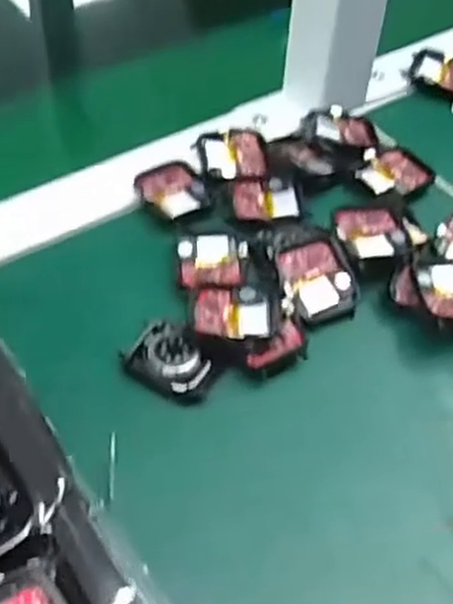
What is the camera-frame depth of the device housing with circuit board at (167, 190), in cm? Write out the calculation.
Edge pixels: (140, 202), (203, 180)
Real size parallel to the image plane ≈ 3.9 cm
Apparent size = √((203 − 140)² + (202 − 180)²) = 67 px
Focal length ≈ 770 px
Distance = focal length × real size / apparent size = 770 × 3.9 / 67 = 44.8 cm
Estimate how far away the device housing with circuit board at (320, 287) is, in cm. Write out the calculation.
Edge pixels: (303, 242), (331, 320)
Real size parallel to the image plane ≈ 4.2 cm
Apparent size = √((331 − 303)² + (320 − 242)²) = 83 px
Distance = focal length × real size / apparent size = 770 × 4.2 / 83 = 39.0 cm
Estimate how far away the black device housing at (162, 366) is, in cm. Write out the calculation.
Edge pixels: (135, 341), (208, 386)
Real size parallel to the image plane ≈ 4.1 cm
Apparent size = √((208 − 135)² + (386 − 341)²) = 86 px
Distance = focal length × real size / apparent size = 770 × 4.1 / 86 = 36.7 cm
